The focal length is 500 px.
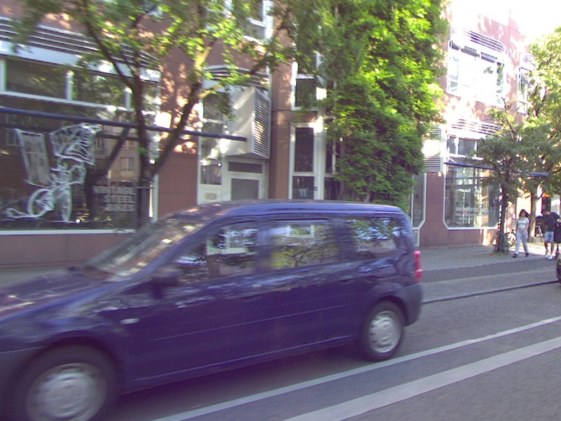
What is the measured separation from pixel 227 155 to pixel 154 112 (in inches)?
84.4

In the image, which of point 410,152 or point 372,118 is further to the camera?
point 410,152

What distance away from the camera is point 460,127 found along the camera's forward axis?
1885cm

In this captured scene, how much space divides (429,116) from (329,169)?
3.87 m

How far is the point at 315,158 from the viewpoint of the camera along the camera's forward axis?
45.2 ft

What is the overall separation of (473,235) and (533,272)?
29.5ft

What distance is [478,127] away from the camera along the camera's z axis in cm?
1953

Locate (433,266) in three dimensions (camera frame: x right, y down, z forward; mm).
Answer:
(3950, 1399, 12375)

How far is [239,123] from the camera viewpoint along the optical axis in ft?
43.3

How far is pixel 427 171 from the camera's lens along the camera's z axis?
1814 cm

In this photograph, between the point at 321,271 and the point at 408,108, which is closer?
the point at 321,271

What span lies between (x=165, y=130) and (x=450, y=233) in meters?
12.0

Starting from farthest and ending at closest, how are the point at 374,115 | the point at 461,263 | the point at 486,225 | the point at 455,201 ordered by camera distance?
the point at 455,201, the point at 486,225, the point at 374,115, the point at 461,263

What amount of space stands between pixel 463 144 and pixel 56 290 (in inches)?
876

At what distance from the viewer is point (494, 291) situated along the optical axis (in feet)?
29.5

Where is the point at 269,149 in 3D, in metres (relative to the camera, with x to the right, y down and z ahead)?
(-0.27, -1.69, 14.31)

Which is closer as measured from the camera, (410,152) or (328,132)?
(328,132)

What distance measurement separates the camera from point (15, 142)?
1145cm

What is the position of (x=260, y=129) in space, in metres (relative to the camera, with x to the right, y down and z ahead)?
(-0.50, -2.07, 13.33)

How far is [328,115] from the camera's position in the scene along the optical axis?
44.7 ft

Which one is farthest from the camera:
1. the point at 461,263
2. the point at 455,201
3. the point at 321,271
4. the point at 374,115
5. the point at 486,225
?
the point at 455,201

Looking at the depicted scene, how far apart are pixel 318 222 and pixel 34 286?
2346 mm

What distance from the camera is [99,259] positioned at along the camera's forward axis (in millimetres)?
4424
